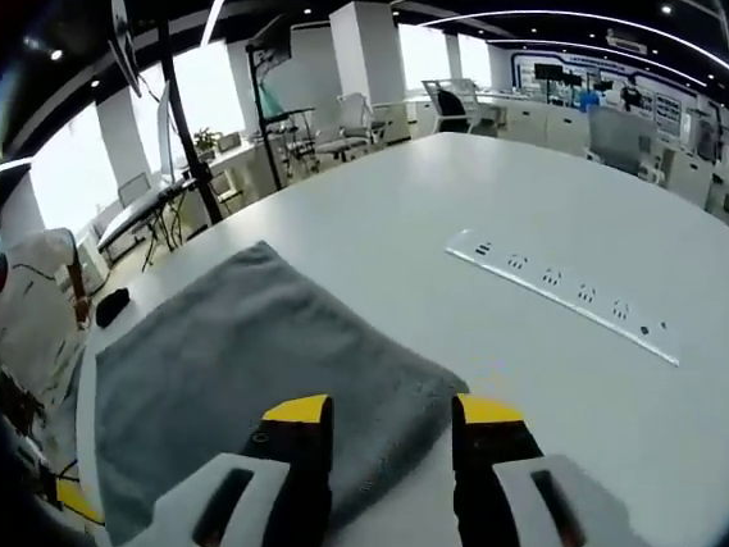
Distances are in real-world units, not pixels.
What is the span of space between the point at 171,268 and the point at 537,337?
22.23 inches

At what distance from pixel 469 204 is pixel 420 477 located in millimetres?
355

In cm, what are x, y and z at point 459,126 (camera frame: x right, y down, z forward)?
(77.3, -124.7, 193.2)

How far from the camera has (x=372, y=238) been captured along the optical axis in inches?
13.46

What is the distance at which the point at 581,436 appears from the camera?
10.8cm

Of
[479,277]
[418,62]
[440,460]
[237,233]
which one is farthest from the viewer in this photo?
[418,62]

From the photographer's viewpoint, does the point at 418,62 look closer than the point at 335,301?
No

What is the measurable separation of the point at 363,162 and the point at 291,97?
4.257 m

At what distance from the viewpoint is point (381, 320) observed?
0.760 feet

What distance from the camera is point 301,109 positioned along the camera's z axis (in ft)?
4.871

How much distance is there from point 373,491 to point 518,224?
0.332m

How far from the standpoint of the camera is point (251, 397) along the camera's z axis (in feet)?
0.613

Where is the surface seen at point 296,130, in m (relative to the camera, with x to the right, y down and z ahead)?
(-0.571, -1.167, 1.943)

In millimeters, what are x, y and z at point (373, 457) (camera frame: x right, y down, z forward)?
(3, 113, 137)

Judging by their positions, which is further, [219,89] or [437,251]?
[219,89]

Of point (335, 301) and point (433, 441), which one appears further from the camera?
point (335, 301)

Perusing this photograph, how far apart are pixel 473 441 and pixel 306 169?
315.3 cm

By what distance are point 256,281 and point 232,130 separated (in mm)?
4540

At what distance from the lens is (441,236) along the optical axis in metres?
0.317

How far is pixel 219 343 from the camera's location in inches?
9.54

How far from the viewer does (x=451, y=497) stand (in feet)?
0.357

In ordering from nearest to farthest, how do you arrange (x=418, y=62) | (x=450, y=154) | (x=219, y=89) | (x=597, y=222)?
(x=597, y=222) → (x=450, y=154) → (x=219, y=89) → (x=418, y=62)

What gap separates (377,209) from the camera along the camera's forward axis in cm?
40.6
